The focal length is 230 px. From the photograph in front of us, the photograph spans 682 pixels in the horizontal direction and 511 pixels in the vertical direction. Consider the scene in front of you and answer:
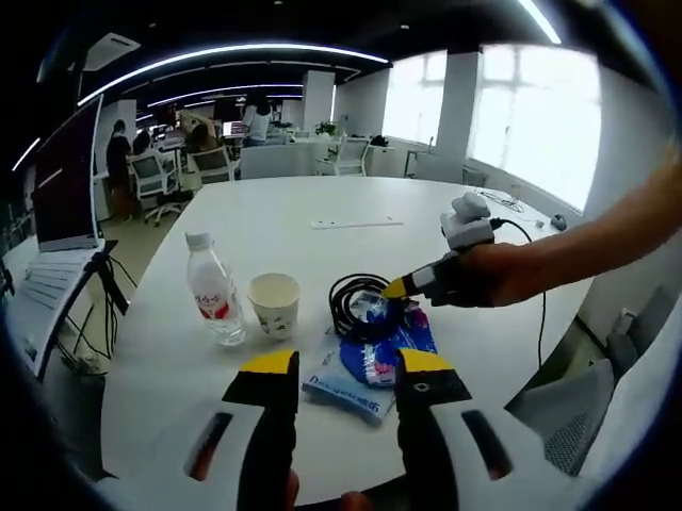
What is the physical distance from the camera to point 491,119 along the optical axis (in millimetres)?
2041

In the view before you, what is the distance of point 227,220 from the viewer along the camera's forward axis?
601 mm

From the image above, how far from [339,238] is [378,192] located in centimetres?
49.5

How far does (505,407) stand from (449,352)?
135 mm

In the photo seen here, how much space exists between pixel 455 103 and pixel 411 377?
3511 mm

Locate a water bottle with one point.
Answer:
[213, 289]

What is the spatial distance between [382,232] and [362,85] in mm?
5902

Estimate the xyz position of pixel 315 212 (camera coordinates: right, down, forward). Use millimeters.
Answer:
(-101, -132, 703)

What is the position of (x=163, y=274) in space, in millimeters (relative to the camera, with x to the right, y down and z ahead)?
(-401, 44, 368)

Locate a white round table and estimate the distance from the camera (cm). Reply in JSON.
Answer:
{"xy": [321, 214], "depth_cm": 68.8}

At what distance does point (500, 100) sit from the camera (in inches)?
71.35

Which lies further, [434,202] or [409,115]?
[409,115]

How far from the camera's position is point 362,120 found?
16.436 ft

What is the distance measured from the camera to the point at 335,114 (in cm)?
611.0

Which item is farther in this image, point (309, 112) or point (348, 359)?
point (309, 112)

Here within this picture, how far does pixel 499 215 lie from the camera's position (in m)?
0.977

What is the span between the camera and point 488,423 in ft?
0.138

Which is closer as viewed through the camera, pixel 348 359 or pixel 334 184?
pixel 348 359

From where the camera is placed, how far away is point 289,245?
519mm
